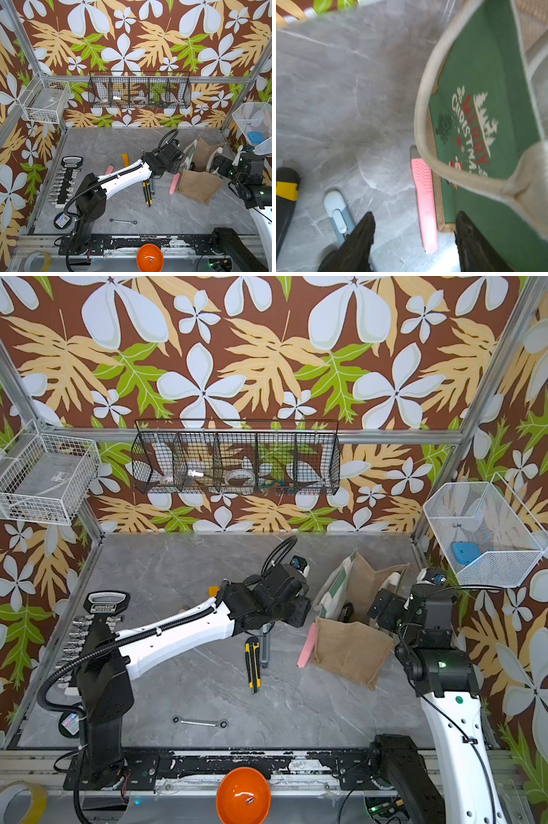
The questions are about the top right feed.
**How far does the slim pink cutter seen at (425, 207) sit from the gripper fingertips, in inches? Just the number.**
6.9

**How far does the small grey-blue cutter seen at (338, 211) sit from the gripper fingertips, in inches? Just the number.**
7.6

